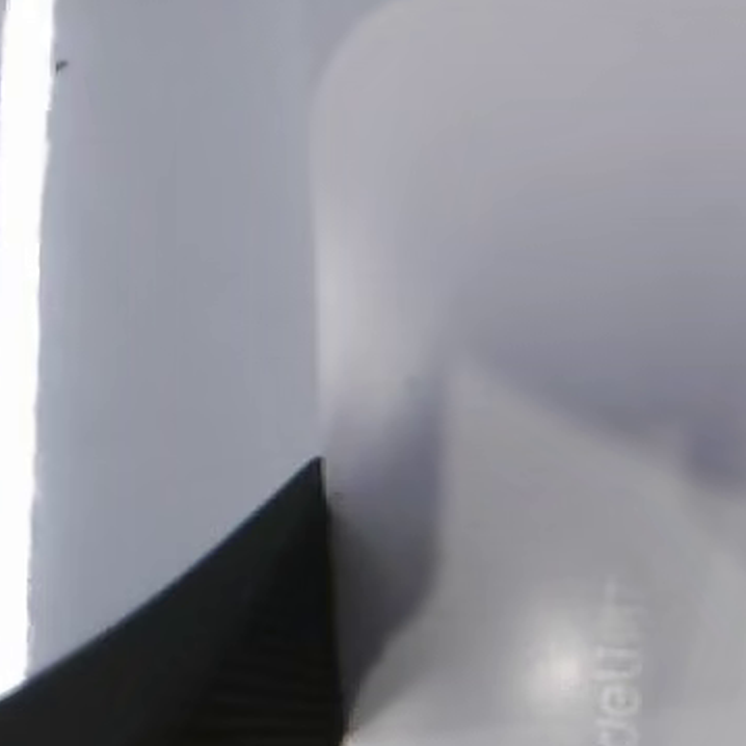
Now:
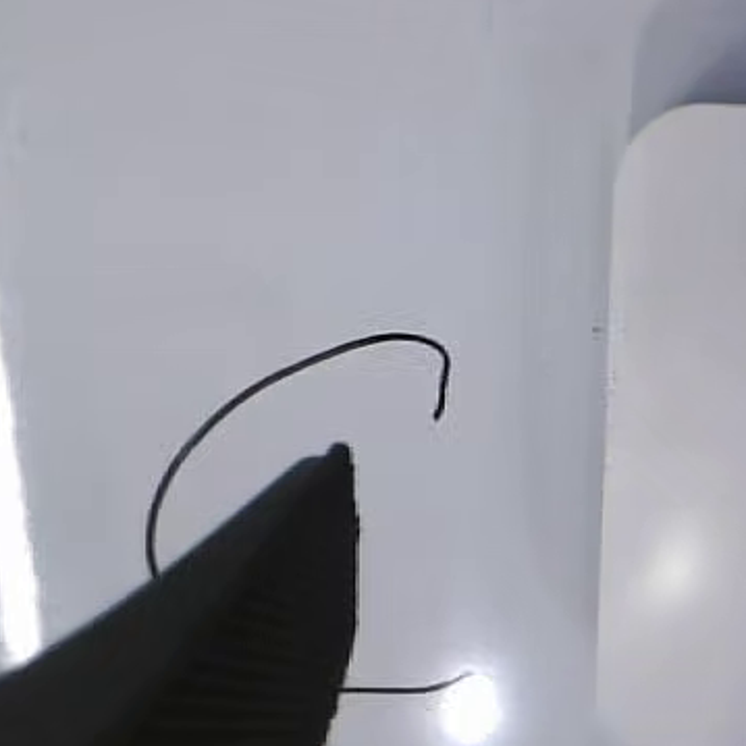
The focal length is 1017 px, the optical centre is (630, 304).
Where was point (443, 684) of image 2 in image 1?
out of view
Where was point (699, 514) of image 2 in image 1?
out of view
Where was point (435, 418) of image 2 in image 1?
out of view
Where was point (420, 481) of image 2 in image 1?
out of view
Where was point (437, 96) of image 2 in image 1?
out of view
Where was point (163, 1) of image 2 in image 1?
out of view
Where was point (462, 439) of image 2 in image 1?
out of view
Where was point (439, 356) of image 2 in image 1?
out of view
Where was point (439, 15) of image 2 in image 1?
out of view
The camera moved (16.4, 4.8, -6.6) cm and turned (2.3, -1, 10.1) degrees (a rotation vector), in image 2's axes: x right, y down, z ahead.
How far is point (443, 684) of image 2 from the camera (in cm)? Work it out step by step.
Same point in image 1: out of view, so can't triangulate
Estimated depth ~ 23.1 cm
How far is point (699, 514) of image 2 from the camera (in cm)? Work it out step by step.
Same point in image 1: out of view, so can't triangulate
Estimated depth ~ 18.0 cm
